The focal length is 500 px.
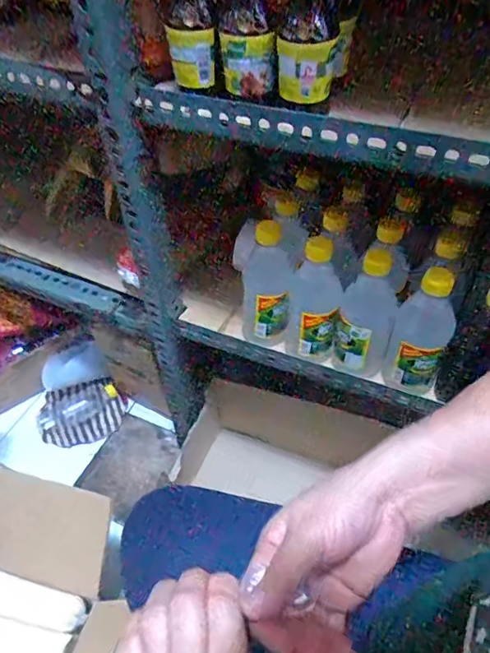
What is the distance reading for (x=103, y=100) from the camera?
47.8cm

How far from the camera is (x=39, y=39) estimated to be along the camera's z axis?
458mm

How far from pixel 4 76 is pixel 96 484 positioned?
74.4 centimetres

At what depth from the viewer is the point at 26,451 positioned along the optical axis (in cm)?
102.7

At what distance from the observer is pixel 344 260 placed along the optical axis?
0.536 m

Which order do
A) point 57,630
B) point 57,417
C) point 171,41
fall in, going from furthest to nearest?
point 57,417, point 57,630, point 171,41

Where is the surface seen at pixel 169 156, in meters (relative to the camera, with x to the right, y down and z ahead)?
(-0.077, -0.173, 0.509)

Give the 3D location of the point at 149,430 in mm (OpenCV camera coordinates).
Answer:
(-201, 218, 1049)

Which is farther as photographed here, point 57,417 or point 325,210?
point 57,417

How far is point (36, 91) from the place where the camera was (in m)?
0.505

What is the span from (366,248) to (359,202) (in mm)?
61

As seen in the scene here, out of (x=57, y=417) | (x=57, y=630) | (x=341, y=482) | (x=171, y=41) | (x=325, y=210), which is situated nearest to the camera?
(x=341, y=482)

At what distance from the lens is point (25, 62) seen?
481 millimetres

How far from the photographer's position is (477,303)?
0.499 metres

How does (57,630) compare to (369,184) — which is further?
(57,630)

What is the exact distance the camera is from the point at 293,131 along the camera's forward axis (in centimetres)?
41.3

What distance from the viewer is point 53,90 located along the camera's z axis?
0.491m

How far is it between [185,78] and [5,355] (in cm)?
78.9

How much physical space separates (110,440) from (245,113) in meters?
0.789

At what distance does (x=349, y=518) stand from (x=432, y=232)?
0.277 meters

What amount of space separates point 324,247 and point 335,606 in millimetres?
343

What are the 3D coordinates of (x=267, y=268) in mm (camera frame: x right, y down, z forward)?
(27, -69, 592)
